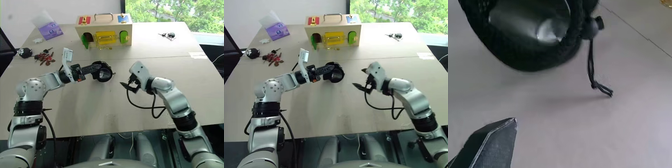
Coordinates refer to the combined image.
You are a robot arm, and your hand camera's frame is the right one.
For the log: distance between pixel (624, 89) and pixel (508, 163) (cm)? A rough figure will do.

approx. 16 cm

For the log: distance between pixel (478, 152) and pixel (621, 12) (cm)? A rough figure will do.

approx. 29 cm

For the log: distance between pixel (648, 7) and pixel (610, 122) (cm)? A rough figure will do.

approx. 21 cm

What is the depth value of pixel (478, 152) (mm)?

approx. 68 mm

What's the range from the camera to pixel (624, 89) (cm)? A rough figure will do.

approx. 22 cm

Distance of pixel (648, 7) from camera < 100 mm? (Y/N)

N

